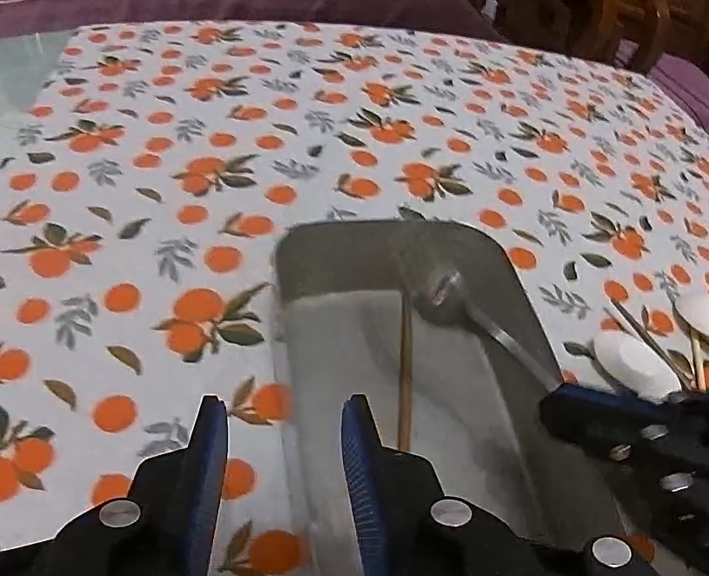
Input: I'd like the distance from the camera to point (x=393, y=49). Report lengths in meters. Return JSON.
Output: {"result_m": 0.587}
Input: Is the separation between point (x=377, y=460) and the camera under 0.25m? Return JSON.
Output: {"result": true}
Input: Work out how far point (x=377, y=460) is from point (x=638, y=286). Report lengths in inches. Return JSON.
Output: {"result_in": 13.2}
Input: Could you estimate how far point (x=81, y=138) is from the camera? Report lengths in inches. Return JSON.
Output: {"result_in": 15.0}
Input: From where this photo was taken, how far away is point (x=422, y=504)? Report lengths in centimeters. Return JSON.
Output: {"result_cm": 9.2}
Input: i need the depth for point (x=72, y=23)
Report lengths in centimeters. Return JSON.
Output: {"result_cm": 82.4}
